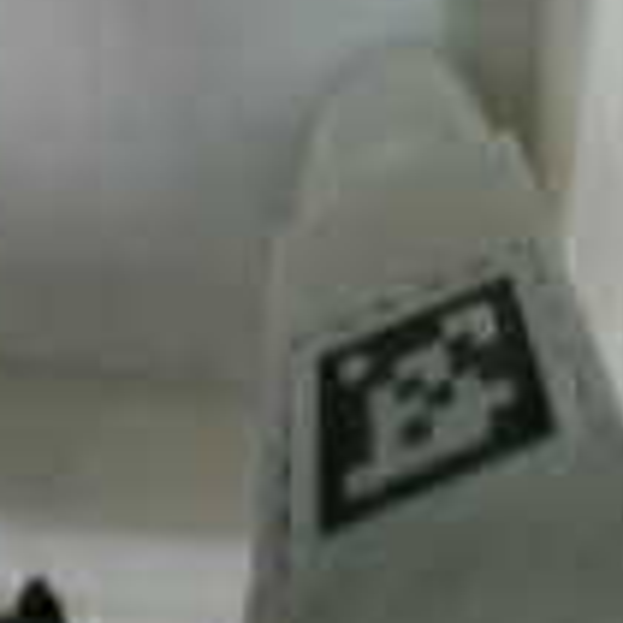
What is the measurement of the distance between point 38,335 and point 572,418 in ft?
0.333

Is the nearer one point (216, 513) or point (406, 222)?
point (406, 222)

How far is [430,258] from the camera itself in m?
0.103

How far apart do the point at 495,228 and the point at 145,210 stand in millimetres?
67

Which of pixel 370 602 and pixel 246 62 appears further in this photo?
pixel 246 62

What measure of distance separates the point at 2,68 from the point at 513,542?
10.1 centimetres

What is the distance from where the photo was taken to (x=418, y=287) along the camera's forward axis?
0.100 m

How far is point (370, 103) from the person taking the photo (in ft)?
0.444

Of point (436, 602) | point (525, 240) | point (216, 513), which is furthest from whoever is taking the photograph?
point (216, 513)

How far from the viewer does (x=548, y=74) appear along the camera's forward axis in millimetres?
135

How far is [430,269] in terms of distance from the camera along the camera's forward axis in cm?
10.1

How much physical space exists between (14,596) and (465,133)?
7.2cm

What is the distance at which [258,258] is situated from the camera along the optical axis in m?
0.153

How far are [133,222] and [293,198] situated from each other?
0.025 meters

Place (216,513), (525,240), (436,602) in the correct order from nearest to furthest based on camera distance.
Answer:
1. (436,602)
2. (525,240)
3. (216,513)

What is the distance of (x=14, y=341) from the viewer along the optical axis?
0.156m

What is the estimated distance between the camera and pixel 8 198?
0.495 ft

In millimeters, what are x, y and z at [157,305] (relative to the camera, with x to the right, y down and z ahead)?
(-25, -1, 155)

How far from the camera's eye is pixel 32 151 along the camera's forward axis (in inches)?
5.87

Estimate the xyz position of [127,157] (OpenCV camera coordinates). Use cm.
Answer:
(-2.9, -1.4, 14.9)

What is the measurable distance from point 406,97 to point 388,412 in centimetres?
5.2

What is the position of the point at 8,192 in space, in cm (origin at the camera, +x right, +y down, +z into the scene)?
(-4.7, -1.1, 15.1)

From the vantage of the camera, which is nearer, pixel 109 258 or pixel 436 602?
pixel 436 602
